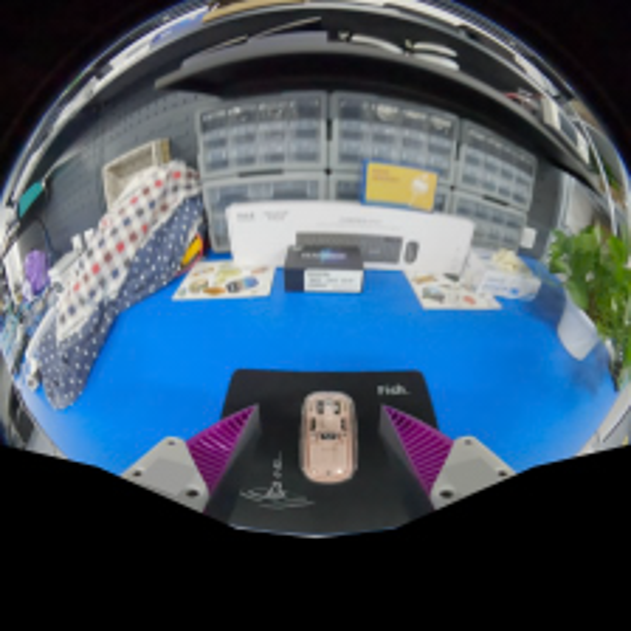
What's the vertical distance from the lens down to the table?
Around 27.0 centimetres.
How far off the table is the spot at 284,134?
Around 29.2 centimetres.
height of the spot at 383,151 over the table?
Around 26.0 centimetres.
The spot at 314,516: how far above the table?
Around 0.0 centimetres.
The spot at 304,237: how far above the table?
Around 7.4 centimetres.
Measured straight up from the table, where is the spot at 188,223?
Around 11.7 centimetres.
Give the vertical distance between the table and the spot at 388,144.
Around 27.9 centimetres.
